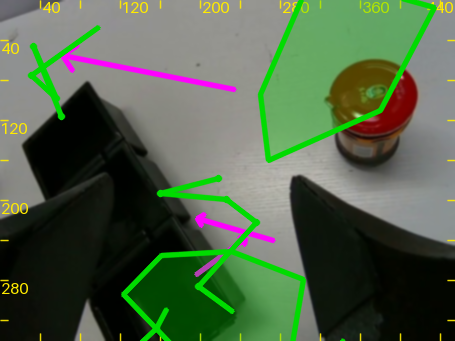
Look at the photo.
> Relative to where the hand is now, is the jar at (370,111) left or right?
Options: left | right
right
